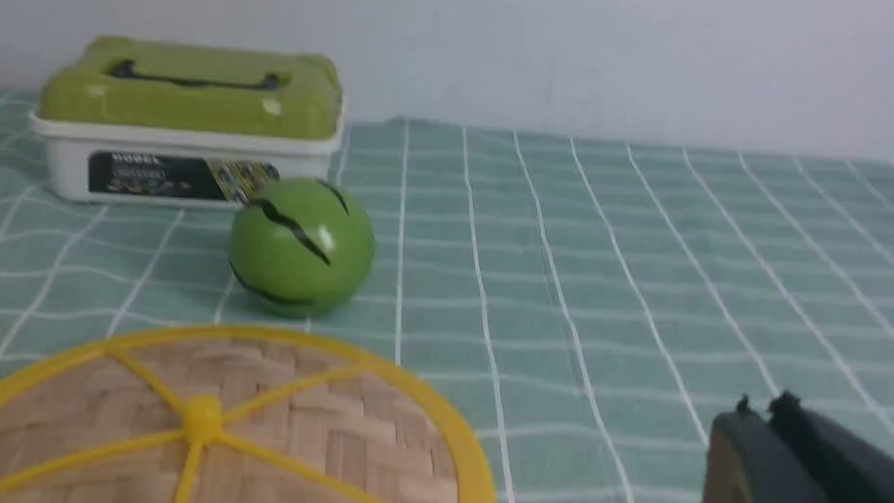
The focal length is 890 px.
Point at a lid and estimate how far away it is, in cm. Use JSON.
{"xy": [139, 83], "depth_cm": 56.2}
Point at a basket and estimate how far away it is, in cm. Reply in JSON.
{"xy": [213, 462], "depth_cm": 32.9}
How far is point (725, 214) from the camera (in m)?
0.642
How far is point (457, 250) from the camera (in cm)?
57.1
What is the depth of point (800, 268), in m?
0.574
